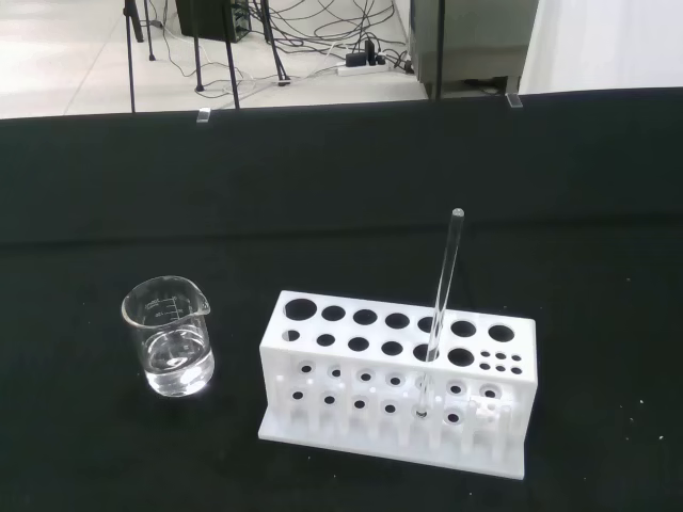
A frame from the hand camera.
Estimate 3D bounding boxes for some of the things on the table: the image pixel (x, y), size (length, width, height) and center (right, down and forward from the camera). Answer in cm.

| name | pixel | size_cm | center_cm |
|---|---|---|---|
| glass beaker | [164, 316] | [7.0, 6.8, 9.1] | [-15.7, 7.8, 61.5] |

